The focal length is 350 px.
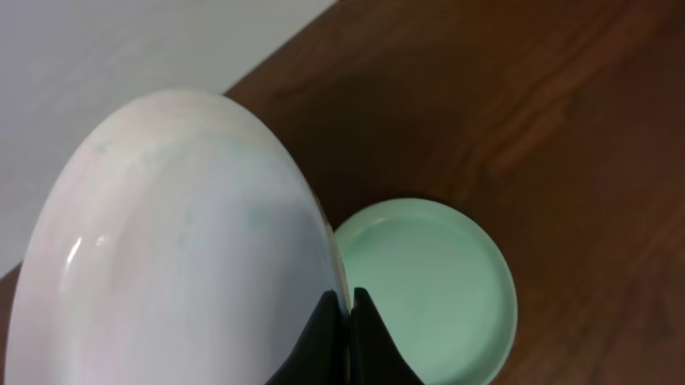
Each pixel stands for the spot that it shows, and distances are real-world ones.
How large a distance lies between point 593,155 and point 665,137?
59 mm

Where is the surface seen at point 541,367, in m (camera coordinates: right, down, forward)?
(0.164, 0.143, 0.279)

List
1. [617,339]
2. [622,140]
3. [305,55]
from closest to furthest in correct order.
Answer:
[617,339] < [622,140] < [305,55]

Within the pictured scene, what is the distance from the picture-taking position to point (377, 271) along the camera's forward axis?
34.4cm

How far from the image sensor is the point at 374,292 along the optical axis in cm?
33.9

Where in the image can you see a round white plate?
(183, 266)

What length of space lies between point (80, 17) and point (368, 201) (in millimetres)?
349

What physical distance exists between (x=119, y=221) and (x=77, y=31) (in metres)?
0.319

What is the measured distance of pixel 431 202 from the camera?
0.347 meters

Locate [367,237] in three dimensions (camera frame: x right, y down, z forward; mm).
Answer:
(29, 48, 356)

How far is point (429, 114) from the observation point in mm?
394

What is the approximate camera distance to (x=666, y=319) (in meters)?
0.266

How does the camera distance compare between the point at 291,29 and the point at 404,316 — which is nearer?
the point at 404,316

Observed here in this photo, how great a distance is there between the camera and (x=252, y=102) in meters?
0.486

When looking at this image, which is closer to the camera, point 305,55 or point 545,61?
point 545,61

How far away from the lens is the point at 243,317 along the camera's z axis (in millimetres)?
130

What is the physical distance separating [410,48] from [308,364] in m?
0.442

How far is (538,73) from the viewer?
371 millimetres
